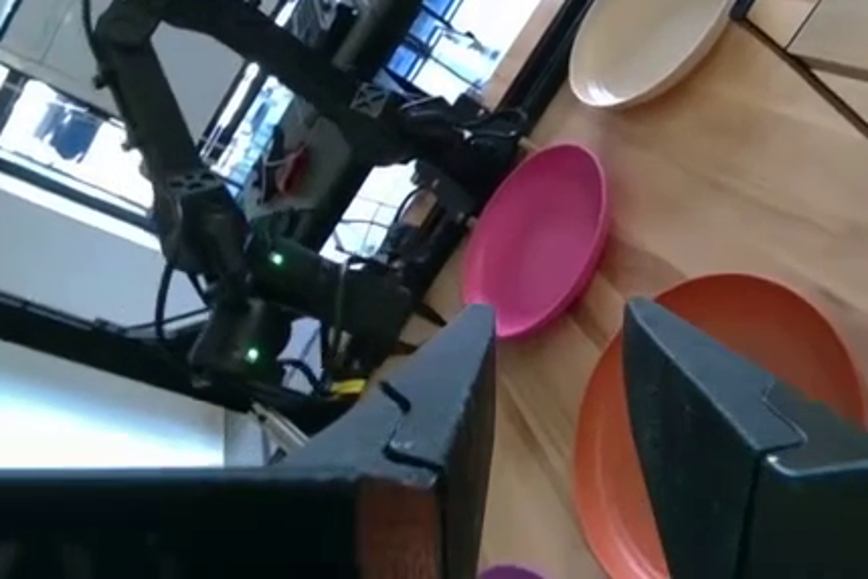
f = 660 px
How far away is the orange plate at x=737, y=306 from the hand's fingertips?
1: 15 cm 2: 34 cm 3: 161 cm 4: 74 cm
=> 2
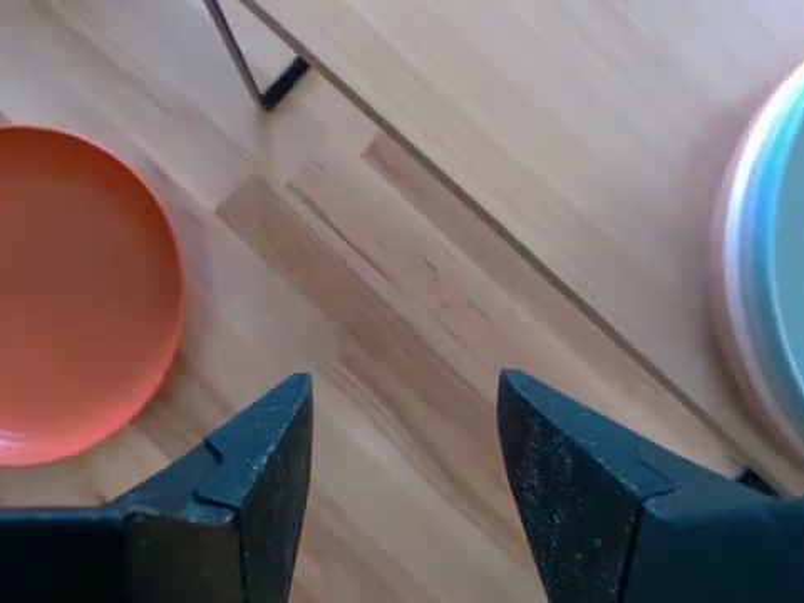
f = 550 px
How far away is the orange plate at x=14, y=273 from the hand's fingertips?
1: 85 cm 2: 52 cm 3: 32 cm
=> 3
